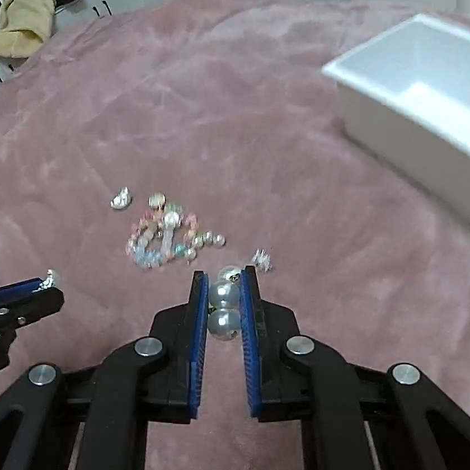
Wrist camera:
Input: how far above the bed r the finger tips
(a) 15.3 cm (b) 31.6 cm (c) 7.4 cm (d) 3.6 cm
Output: a
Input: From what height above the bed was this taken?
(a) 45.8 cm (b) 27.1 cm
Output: b
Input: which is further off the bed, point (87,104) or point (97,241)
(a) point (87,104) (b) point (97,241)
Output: a
